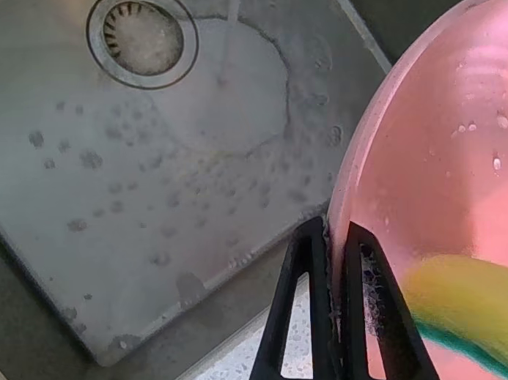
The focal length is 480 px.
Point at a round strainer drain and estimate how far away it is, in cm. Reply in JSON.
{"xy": [141, 25], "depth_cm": 50.3}
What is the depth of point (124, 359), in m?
0.465
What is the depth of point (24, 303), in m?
0.409
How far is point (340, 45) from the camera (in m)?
0.589
